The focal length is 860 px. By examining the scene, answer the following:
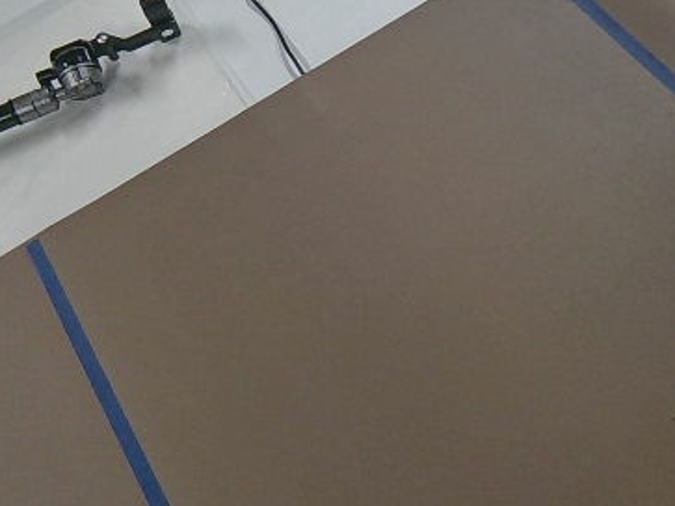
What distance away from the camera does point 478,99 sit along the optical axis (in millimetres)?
569

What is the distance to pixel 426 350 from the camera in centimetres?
50.0

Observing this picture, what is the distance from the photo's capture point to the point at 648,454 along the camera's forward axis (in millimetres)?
456

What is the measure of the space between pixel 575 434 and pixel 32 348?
32.9 cm

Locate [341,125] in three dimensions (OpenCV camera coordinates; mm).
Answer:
(2, -85, 577)

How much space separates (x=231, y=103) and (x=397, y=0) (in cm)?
17.1

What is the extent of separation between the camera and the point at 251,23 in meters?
0.763

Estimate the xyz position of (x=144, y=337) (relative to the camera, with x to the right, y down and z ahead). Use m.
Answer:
(-0.119, 0.052, 0.533)

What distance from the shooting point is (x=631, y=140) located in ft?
1.762

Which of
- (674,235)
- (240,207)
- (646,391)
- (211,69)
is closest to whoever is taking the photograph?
(646,391)

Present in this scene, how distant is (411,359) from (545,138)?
0.169 m

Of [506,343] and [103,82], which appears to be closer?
[506,343]

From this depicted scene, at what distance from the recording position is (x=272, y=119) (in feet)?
1.928

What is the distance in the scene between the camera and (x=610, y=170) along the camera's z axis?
53.0cm

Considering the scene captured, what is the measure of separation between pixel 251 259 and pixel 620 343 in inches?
8.85

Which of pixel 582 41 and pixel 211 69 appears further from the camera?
pixel 211 69

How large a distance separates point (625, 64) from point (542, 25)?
0.063m

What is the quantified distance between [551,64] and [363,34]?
215 mm

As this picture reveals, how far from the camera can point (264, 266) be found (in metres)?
0.540

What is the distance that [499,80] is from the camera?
1.876 feet

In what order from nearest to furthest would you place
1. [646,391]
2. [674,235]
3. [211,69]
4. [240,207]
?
[646,391]
[674,235]
[240,207]
[211,69]

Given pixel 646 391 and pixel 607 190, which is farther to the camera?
pixel 607 190

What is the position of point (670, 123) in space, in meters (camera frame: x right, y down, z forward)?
(0.208, -0.081, 0.537)
